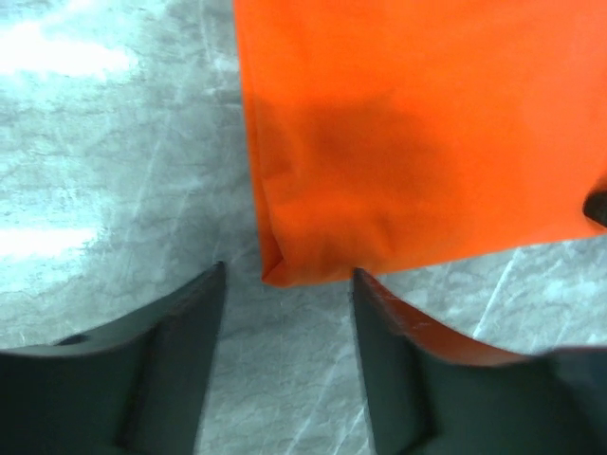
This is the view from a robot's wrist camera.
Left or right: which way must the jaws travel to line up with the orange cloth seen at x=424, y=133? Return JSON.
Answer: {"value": "right"}
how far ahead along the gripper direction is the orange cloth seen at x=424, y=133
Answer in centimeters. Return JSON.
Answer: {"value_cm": 5.2}
